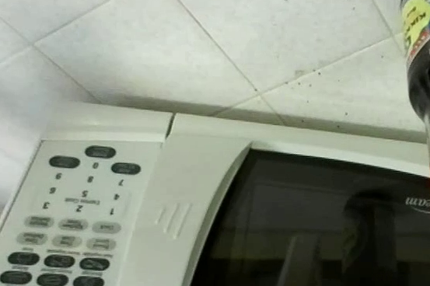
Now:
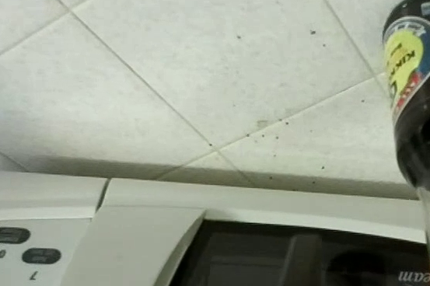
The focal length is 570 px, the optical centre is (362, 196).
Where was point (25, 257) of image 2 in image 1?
[113, 169]
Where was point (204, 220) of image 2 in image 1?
[250, 149]
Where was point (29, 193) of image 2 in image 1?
[113, 121]
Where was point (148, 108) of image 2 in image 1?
[209, 56]
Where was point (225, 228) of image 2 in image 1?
[267, 156]
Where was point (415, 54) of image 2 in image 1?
[426, 15]
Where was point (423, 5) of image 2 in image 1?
out of view
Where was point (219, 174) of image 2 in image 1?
[260, 115]
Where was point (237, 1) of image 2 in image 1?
out of view
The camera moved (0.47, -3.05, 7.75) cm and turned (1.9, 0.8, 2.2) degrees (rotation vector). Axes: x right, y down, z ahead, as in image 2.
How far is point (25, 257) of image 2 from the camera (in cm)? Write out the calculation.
In image 1: (113, 169)
Lens distortion: small
Corrected for the turn = (113, 169) rotated by (-1.9, -0.8, -2.2) degrees = (103, 198)
Disparity in x = 103 - 25 = 78 px
Pixels from centre = 103 - 362 = -259 px
Depth = (focal length * move right - pixels from centre * move ahead) / disparity = (570 * 0.47 - (-259) * 7.75) / 78 = (267.9 - (-2007.25)) / 78 = 2275.15 / 78 = 29.2 cm
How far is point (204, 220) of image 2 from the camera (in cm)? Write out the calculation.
In image 1: (250, 149)
Lens distortion: small
Corrected for the turn = (250, 149) rotated by (-1.9, -0.8, -2.2) degrees = (241, 172)
Disparity in y = 172 - 220 = -48 px
Pixels from centre = 172 - 196 = -24 px
Depth = (focal length * move down - pixels from centre * move ahead) / disparity = (570 * (-3.05) - (-24) * 7.75) / (-48) = (-1738.5 - (-186)) / (-48) = -1552.5 / (-48) = 32.3 cm
